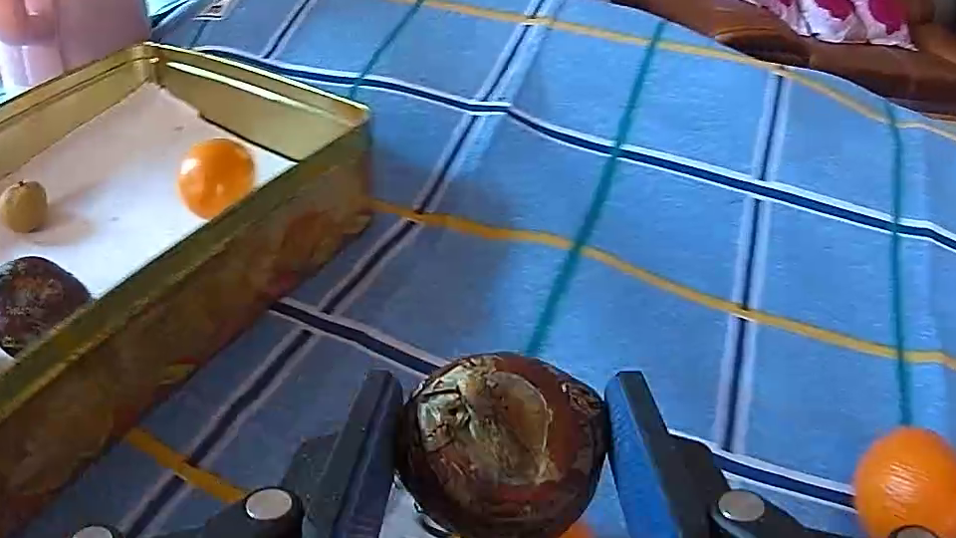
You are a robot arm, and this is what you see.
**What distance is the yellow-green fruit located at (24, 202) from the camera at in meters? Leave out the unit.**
0.229

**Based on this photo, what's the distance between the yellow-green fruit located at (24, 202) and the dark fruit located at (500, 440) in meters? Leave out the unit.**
0.266

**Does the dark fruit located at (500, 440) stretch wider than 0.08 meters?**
No

